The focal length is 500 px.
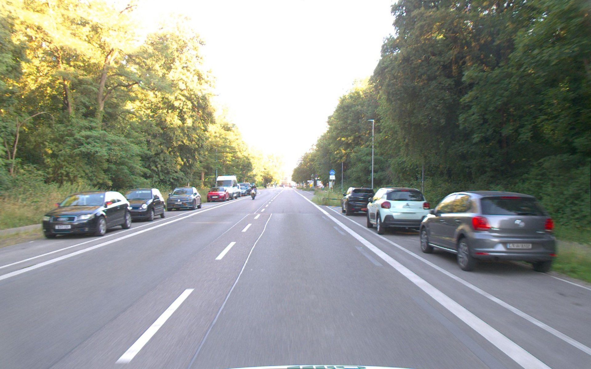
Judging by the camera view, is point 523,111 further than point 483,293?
Yes

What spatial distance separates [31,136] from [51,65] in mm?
6721

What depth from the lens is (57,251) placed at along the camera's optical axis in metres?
12.2

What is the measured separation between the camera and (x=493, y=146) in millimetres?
23124

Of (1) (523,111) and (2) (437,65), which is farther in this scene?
(2) (437,65)

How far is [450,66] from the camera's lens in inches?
929

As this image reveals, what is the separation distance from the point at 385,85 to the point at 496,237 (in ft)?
51.1

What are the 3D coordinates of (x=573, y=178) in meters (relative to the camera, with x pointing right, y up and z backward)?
(10.04, 0.12, -18.26)

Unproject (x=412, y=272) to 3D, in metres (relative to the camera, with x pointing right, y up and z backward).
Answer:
(2.01, -1.56, -8.87)

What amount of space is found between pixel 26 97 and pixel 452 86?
32791mm

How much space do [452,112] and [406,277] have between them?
17.6m

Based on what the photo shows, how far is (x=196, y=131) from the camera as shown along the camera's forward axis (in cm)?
5593

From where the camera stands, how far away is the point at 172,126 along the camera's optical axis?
54.4 m

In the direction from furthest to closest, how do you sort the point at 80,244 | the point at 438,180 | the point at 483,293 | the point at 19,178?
the point at 438,180 > the point at 19,178 > the point at 80,244 > the point at 483,293

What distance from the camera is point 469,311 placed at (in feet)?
20.1

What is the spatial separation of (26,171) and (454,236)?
31466 millimetres

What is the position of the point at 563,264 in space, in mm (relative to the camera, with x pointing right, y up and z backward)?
(5104, -1546, -9654)

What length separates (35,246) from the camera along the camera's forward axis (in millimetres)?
13717

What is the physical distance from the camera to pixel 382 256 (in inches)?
425

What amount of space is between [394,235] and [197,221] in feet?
30.0

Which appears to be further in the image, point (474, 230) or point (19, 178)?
point (19, 178)

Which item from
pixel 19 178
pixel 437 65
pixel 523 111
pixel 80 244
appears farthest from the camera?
pixel 19 178

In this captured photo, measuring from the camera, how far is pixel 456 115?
24.0 meters
